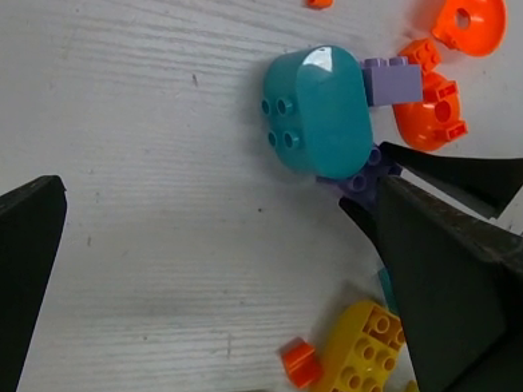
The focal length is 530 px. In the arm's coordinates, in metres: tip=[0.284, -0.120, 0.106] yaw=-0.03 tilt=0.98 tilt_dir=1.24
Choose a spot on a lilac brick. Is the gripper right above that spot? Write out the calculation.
Lilac brick: pixel (391, 79)
Spot straight below the gripper: (136, 171)
Gap right in the image ≈ 0.120 m
Gap up in the image ≈ 0.044 m
Image right, in the arm's axes = (cos(yaw), sin(yaw)) = (cos(-0.03), sin(-0.03)) = (1.000, -0.030)
Image up, in the arm's axes = (-sin(yaw), cos(yaw)) = (0.030, 1.000)
Move = gap right * image right + gap up * image up = 0.120 * (1.000, -0.030) + 0.044 * (0.030, 1.000) = (0.121, 0.040) m
Goal = tip + move = (0.284, -0.120) + (0.121, 0.040) = (0.405, -0.080) m
Distance to move = sqrt(0.121^2 + 0.040^2) = 0.127 m
Lined up (within 0.02 m)? 0.127 >= 0.02, so no
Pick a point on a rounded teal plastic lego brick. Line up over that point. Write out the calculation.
Rounded teal plastic lego brick: pixel (315, 106)
Spot straight below the gripper: (136, 171)
Gap right in the image ≈ 0.074 m
Gap up in the image ≈ 0.029 m
Image right, in the arm's axes = (cos(yaw), sin(yaw)) = (cos(-0.03), sin(-0.03)) = (1.000, -0.030)
Image up, in the arm's axes = (-sin(yaw), cos(yaw)) = (0.030, 1.000)
Move = gap right * image right + gap up * image up = 0.074 * (1.000, -0.030) + 0.029 * (0.030, 1.000) = (0.075, 0.027) m
Goal = tip + move = (0.284, -0.120) + (0.075, 0.027) = (0.359, -0.093) m
Distance to move = sqrt(0.075^2 + 0.027^2) = 0.080 m
Lined up before moving (within 0.02 m)? 0.080 >= 0.02, so no
